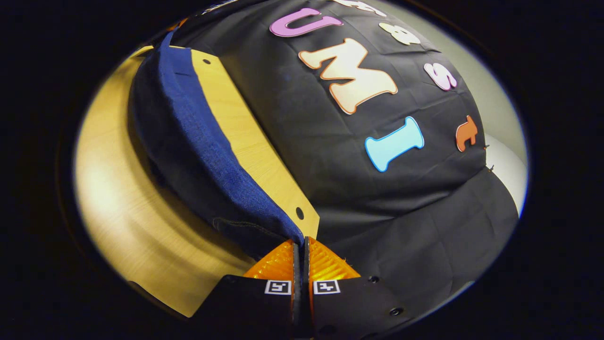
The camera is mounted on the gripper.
Give me the depth of the surface at x=300, y=202. (Unit: centimeters) 64.1 centimetres
how far the surface at x=372, y=99 from the surface at x=410, y=108
(Unit: centimeters) 19.6 centimetres
Say which is more distant from the camera: the surface at x=311, y=77 or the surface at x=340, y=189. the surface at x=340, y=189
Depth to the surface at x=410, y=108, please. (Unit: centimeters) 46.7 centimetres
What's the length of the vector from the surface at x=400, y=90 to the surface at x=368, y=242 in centimeters? 89.3 centimetres
Which is farther away in this picture, the surface at x=368, y=242 or the surface at x=372, y=99? the surface at x=368, y=242
Estimate depth: the surface at x=400, y=90. (Unit: centimeters) 43.7 centimetres
